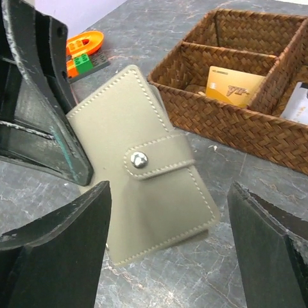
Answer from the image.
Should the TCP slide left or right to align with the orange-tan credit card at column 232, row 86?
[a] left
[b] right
[b] right
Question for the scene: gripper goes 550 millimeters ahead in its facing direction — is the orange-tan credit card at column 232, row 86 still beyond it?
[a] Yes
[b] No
[b] No
